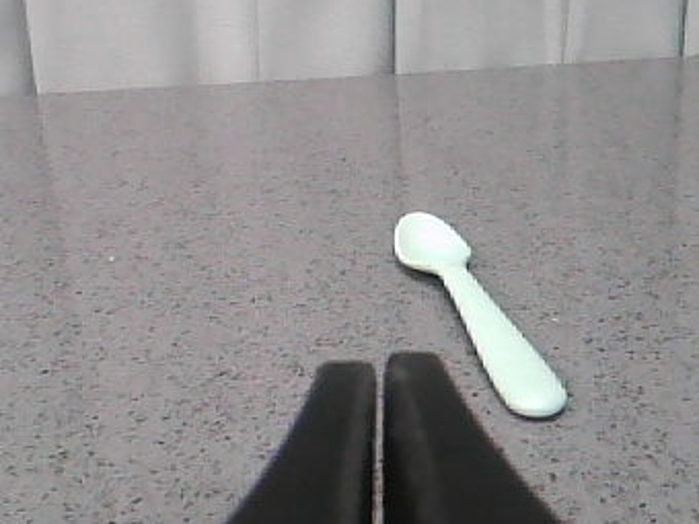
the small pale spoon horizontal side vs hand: right
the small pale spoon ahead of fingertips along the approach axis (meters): 0.314
